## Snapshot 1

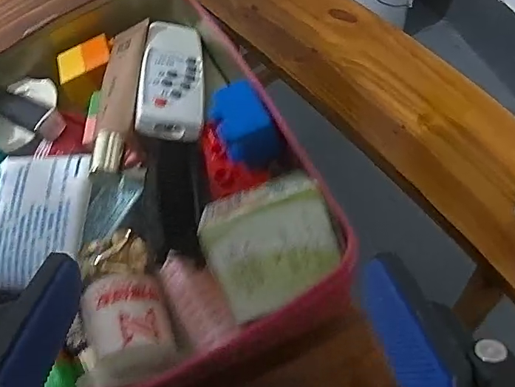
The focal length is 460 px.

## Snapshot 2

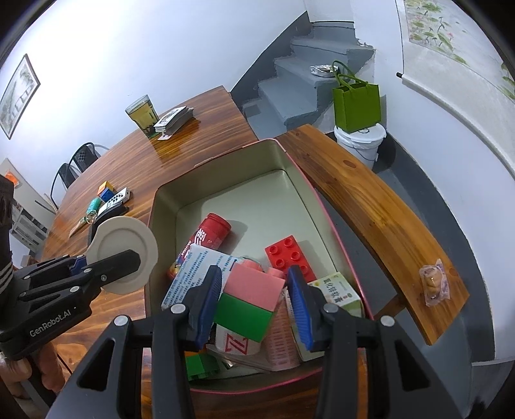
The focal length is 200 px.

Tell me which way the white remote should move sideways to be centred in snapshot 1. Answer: right
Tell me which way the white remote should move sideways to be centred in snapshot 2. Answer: right
